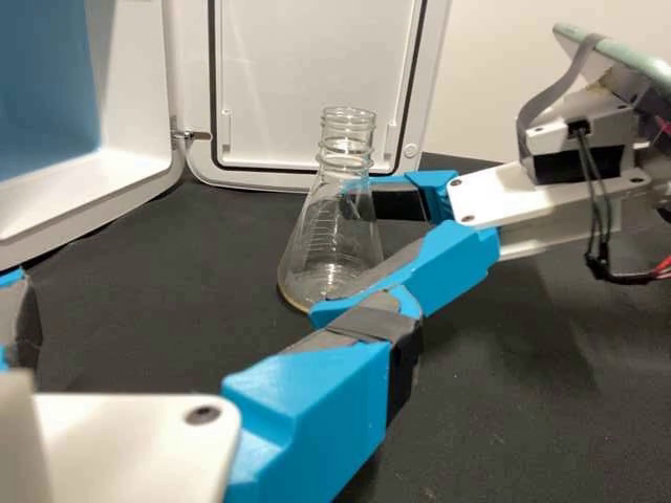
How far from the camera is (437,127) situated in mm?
701

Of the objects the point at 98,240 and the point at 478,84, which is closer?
the point at 98,240

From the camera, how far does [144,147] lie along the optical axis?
0.49 metres

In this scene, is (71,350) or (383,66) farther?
(383,66)

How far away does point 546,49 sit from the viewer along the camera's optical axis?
24.94 inches

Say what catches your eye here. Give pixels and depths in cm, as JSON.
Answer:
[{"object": "flask", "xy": [337, 231], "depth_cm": 30.4}]

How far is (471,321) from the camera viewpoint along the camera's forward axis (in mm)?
335

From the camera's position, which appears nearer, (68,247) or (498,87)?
(68,247)

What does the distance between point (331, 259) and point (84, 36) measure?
0.35 metres

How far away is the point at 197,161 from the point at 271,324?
263 millimetres

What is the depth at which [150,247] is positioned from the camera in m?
0.39

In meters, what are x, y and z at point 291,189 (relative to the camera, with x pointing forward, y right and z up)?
(0.532, -0.047, 0.073)

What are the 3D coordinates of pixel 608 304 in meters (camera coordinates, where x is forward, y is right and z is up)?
(0.374, 0.217, -0.040)

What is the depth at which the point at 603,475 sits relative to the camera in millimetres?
229

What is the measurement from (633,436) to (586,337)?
0.289ft

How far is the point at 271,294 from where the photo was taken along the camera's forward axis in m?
0.34

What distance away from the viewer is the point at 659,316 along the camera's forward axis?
1.192ft

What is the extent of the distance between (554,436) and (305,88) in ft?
1.28
